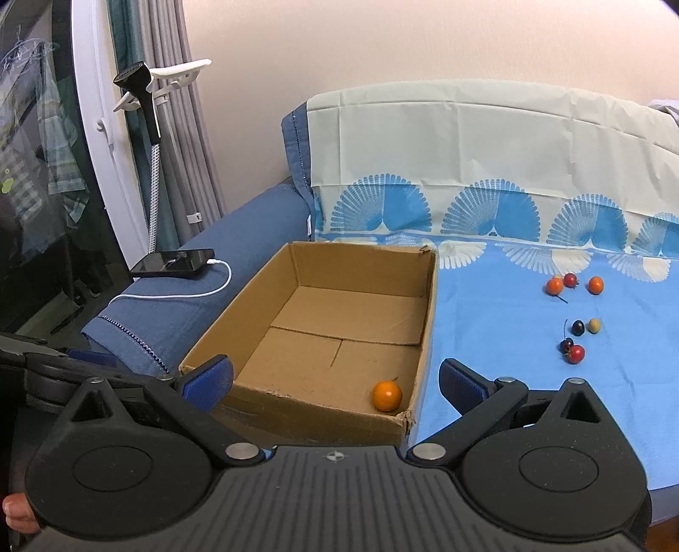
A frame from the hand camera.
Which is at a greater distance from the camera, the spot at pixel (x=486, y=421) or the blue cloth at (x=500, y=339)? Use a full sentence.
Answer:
Comparing the blue cloth at (x=500, y=339) and the spot at pixel (x=486, y=421), the more distant object is the blue cloth at (x=500, y=339).
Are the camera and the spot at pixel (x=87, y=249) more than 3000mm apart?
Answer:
no
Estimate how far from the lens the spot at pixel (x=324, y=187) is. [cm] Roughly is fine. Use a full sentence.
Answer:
The distance from the camera to the spot at pixel (x=324, y=187) is 83cm.
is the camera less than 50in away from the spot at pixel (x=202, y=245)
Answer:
yes
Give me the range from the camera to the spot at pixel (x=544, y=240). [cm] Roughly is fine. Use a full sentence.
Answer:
Along the camera's viewing axis, the spot at pixel (x=544, y=240) is 70cm out.
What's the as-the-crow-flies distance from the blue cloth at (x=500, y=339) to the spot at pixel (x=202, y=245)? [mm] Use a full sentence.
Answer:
The real-world distance between the blue cloth at (x=500, y=339) and the spot at pixel (x=202, y=245) is approximately 583mm.
